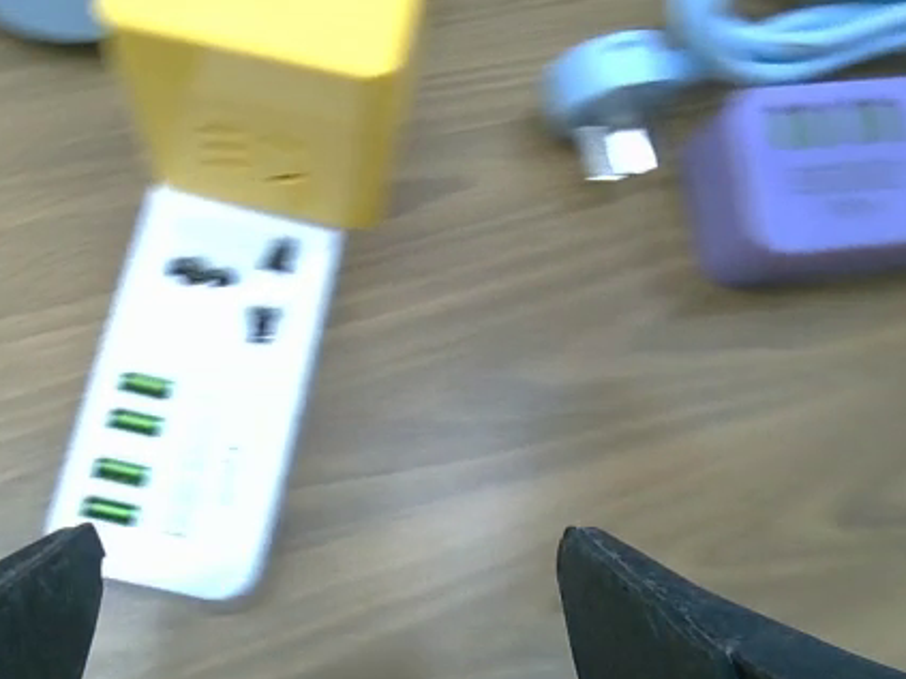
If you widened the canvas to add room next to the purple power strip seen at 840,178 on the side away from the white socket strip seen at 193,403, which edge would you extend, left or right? Right
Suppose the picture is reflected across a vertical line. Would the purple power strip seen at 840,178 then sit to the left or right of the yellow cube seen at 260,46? Left
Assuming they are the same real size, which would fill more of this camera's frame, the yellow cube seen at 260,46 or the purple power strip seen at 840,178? The yellow cube
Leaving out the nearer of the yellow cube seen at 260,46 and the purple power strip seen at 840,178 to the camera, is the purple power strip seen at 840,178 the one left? Yes
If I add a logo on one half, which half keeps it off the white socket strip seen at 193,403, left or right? Right
